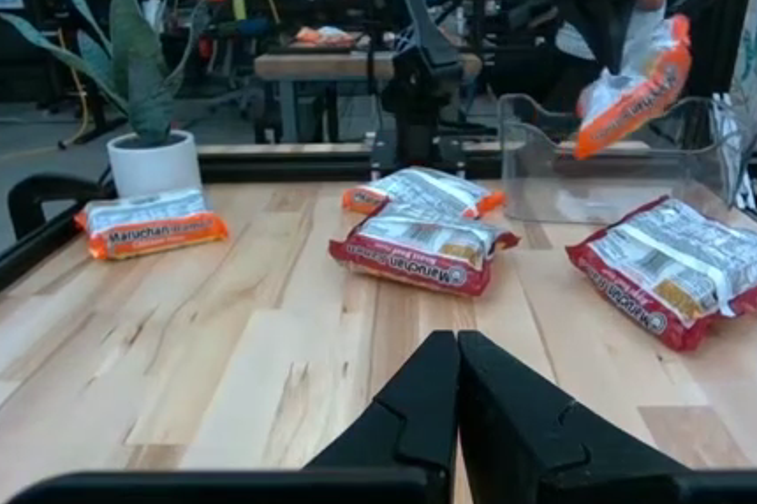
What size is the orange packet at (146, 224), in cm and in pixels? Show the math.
Actual span ≈ 12.2 cm
Opposite edges: (87, 232), (217, 215)
Span in the image = √((217 − 87)² + (232 − 215)²) = 131 px
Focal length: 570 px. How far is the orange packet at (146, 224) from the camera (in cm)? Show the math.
Depth = focal length × actual span ÷ span in the image = 570 × 12.2 ÷ 131 = 53.1 cm
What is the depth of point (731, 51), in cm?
72.2
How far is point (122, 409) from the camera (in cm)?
36.6
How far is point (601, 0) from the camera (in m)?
0.538
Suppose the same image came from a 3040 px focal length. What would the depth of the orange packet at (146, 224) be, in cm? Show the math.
Depth = focal length × actual span ÷ span in the image = 3040 × 12.2 ÷ 131 = 283.1 cm
